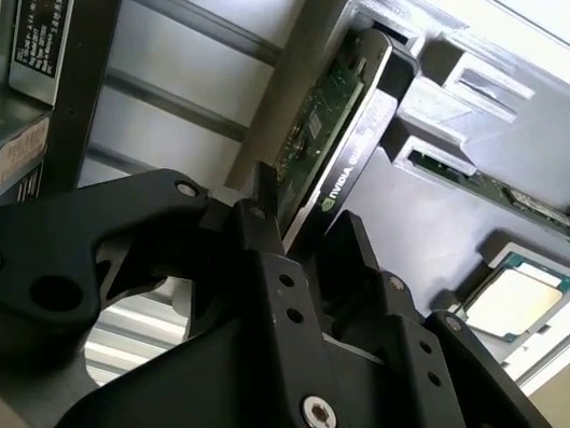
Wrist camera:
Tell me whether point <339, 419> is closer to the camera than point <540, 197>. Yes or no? yes
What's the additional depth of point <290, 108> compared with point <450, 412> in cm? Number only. 11.8
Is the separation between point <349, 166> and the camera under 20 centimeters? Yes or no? yes
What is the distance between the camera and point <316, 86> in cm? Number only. 15.8
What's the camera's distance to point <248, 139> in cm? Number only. 20.4
